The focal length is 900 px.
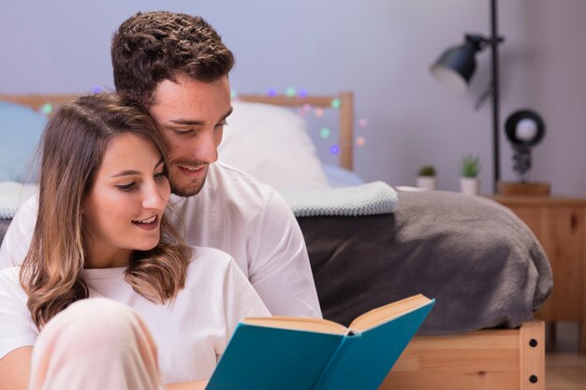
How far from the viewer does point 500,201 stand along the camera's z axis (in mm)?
3191

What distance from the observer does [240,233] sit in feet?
5.24

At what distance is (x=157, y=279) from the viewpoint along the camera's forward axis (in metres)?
1.34

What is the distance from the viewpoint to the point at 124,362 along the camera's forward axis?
0.96m

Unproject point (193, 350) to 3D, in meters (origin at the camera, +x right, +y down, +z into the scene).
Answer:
(-0.15, 0.23, 1.32)

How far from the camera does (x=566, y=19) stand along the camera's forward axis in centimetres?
380

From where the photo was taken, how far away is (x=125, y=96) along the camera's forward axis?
1.47 m

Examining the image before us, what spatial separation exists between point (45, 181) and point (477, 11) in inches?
107

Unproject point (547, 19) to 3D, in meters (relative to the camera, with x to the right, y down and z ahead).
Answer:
(1.07, -0.74, 3.80)

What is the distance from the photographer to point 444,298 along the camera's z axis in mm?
1906

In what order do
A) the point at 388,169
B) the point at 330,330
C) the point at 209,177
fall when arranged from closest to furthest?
1. the point at 330,330
2. the point at 209,177
3. the point at 388,169

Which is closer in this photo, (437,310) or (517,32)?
(437,310)

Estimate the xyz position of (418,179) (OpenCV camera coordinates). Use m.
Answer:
(0.50, -0.06, 3.58)

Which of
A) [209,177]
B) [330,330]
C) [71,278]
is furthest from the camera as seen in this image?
[209,177]

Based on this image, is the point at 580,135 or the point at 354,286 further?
the point at 580,135

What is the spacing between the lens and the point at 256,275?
5.20 feet

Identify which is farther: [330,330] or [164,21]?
[164,21]

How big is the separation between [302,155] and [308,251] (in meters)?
1.11

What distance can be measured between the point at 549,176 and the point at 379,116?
2.58 feet

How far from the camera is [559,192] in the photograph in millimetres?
3834

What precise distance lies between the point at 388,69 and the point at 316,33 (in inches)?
13.0

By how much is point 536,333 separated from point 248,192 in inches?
28.4

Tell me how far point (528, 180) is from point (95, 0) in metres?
1.88
